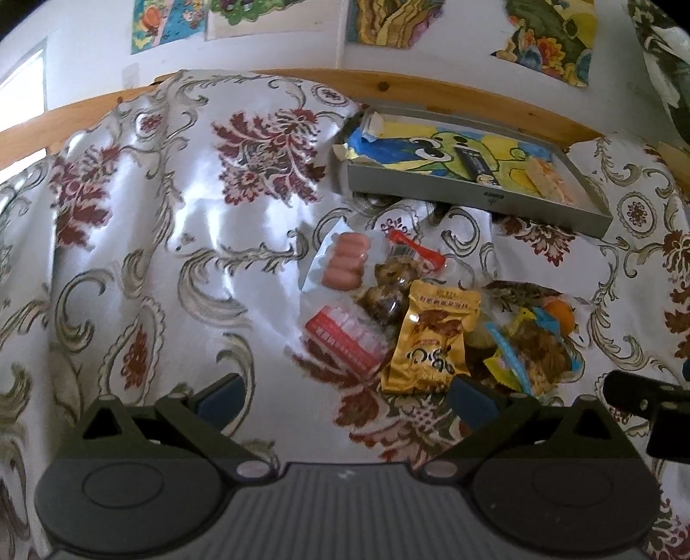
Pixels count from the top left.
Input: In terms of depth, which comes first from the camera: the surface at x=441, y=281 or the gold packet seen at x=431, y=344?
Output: the gold packet seen at x=431, y=344
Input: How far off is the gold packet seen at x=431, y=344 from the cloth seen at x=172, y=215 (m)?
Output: about 0.235 m
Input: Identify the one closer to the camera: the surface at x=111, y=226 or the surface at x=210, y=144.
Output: the surface at x=111, y=226
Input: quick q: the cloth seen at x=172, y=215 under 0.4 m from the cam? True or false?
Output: true
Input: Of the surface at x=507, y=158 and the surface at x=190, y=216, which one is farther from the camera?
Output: the surface at x=507, y=158
